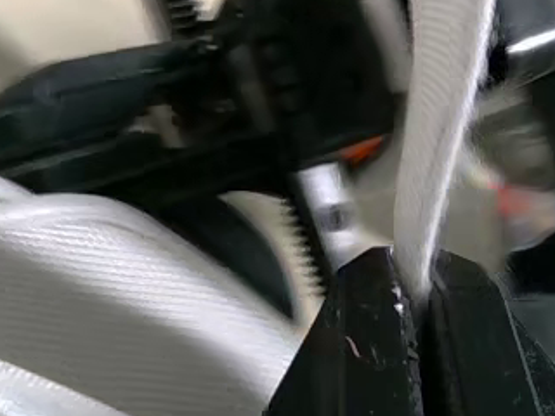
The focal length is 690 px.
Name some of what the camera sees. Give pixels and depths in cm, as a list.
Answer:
- white strap (450, 26): 7.4 cm

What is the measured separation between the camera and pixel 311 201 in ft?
0.491

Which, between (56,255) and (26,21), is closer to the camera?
(56,255)

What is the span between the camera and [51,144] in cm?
12.3

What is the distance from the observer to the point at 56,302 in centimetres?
10.1

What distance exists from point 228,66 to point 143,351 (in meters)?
0.066

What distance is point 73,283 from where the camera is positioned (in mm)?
104

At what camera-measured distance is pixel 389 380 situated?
6.3 centimetres

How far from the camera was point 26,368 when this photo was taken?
0.309 feet

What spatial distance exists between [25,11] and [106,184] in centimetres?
11.6

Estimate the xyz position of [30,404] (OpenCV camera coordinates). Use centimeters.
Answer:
(-2.8, 2.2, 8.0)

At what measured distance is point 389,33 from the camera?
0.479 ft

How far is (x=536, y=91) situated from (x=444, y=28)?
0.177 ft

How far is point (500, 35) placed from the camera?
0.104 meters

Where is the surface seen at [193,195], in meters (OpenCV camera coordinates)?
(-0.017, -0.003, 0.142)

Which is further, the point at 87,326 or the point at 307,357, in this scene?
the point at 87,326

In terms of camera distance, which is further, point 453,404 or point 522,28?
point 522,28
